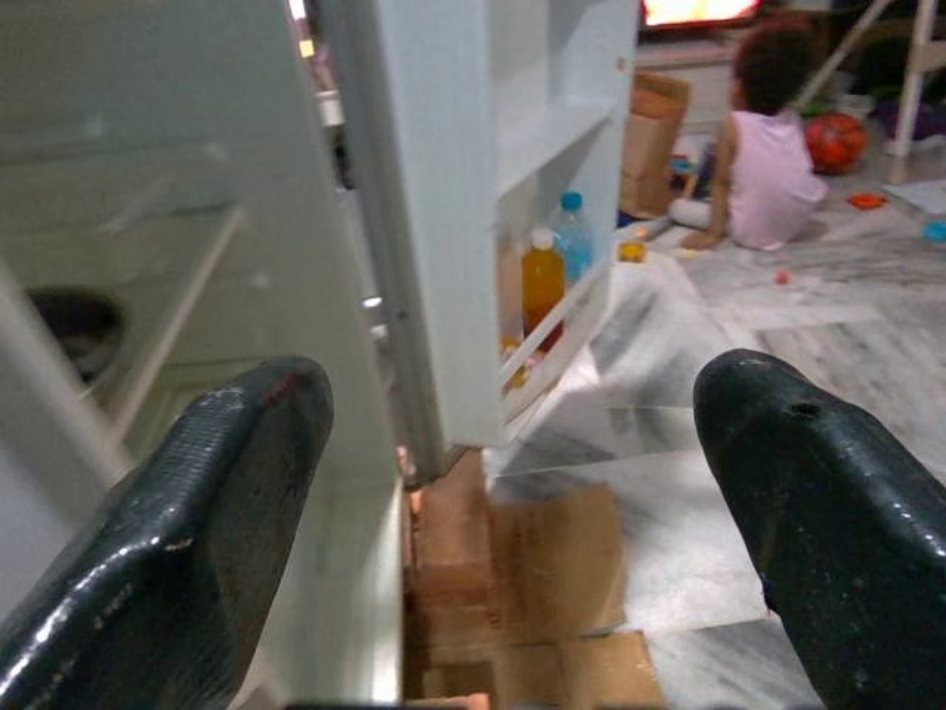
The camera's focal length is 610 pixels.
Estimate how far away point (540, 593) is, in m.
0.885
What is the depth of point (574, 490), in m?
1.021
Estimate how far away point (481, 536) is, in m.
0.763
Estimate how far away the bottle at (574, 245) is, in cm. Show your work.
Real size ≈ 12.1 cm
Opposite edges: (562, 195), (582, 273)
Apparent size = √((582 − 562)² + (273 − 195)²) = 81 px
Depth = focal length × real size / apparent size = 610 × 12.1 / 81 = 91.1 cm
